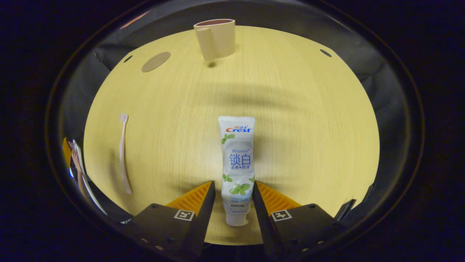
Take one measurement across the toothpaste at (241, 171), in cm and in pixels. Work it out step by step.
Real size ≈ 3.2 cm
Opposite edges: (222, 171), (254, 171)
Size in the image = 254 - 222 = 32 px
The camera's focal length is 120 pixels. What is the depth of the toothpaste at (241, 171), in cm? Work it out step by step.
Depth = focal length · real size / size in the image = 120 · 3.2 / 32 = 12.0 cm
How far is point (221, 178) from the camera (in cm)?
13.8
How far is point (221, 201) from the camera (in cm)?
13.2
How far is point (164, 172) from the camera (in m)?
0.140
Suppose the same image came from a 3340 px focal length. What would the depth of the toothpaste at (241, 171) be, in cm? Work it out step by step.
Depth = focal length · real size / size in the image = 3340 · 3.2 / 32 = 334.0 cm
